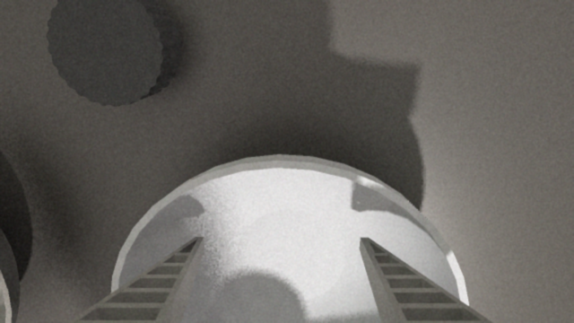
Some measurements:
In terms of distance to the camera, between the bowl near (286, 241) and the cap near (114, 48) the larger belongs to the bowl.
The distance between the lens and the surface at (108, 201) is 21 centimeters.
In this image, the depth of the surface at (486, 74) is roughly 18 centimeters.
